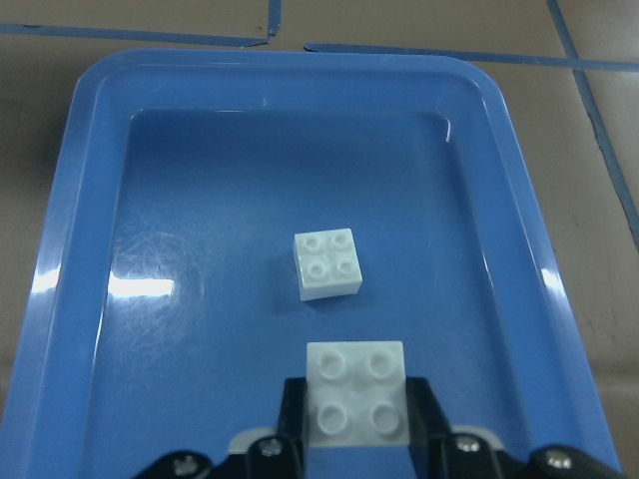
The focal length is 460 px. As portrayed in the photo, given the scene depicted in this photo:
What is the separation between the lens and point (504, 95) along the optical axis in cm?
34.5

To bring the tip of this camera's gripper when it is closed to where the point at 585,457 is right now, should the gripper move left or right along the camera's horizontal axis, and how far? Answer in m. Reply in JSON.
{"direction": "right", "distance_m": 0.048}

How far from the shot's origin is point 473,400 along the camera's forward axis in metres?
0.239

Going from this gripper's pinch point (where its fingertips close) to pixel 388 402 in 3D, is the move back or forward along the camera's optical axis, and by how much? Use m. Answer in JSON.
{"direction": "back", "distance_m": 0.019}

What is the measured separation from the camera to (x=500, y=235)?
0.269m

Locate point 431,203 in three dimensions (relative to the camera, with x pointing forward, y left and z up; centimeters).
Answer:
(29.3, -6.8, 2.1)

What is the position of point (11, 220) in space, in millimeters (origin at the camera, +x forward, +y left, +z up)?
(262, 179, 9)

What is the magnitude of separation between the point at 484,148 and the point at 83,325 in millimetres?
252

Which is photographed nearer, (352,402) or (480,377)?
(352,402)

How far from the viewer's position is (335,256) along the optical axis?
9.73 inches

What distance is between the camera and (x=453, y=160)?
1.019 feet

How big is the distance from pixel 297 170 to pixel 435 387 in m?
0.153

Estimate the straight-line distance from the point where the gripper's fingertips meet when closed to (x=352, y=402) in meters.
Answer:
0.020

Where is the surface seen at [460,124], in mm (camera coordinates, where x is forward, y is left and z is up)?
(316, -93, 77)

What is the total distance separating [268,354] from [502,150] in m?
0.182

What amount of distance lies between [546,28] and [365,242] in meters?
0.264

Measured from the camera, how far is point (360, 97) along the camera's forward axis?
0.316 m

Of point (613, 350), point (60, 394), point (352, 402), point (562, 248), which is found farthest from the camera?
point (562, 248)

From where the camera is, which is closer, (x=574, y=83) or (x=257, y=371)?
(x=257, y=371)

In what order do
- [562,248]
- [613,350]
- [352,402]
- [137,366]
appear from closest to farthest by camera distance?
[352,402] → [137,366] → [613,350] → [562,248]

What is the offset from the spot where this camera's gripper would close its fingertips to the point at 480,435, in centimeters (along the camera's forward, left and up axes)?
(-4.7, -2.7, 1.1)

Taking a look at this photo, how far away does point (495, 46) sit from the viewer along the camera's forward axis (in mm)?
370

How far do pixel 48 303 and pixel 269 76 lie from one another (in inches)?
7.23

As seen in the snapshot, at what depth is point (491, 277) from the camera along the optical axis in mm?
271

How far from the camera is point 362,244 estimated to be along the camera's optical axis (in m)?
0.275

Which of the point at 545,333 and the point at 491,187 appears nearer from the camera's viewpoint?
the point at 545,333

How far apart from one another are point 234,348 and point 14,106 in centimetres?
22.0
